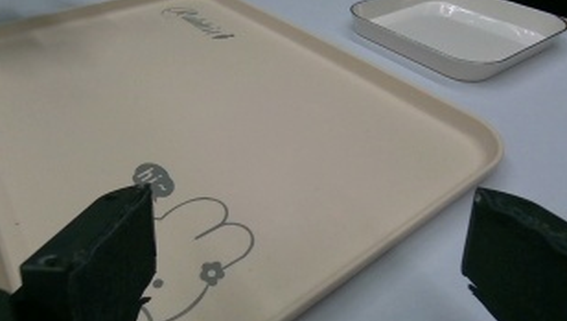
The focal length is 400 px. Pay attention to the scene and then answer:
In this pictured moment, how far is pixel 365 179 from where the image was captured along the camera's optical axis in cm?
22.8

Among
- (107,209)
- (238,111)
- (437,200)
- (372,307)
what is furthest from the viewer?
(238,111)

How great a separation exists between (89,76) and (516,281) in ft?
1.046

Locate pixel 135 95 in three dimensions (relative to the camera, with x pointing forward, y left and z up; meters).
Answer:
(0.291, 0.109, 0.048)

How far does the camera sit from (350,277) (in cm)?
18.2

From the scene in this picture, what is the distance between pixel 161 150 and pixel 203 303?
4.34 inches

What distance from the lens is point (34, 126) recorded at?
26.1cm

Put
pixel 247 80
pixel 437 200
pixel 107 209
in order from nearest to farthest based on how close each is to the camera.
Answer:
pixel 107 209 < pixel 437 200 < pixel 247 80

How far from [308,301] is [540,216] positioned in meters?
0.105

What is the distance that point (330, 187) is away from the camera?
0.222 meters

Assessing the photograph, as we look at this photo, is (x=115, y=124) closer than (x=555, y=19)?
Yes

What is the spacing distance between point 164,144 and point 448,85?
0.216 meters

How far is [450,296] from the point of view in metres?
0.176

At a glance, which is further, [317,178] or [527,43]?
[527,43]

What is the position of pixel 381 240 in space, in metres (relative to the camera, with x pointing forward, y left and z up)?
(0.187, -0.046, -0.037)

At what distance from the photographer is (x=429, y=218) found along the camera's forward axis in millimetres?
207

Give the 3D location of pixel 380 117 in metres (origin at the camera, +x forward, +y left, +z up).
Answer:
(0.275, -0.065, 0.029)

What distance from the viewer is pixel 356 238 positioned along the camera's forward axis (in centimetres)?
19.5

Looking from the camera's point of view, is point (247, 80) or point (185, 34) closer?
point (247, 80)

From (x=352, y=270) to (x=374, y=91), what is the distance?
0.530 ft

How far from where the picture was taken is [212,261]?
183 millimetres

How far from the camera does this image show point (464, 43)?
1.208 ft

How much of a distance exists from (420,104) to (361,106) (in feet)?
0.130
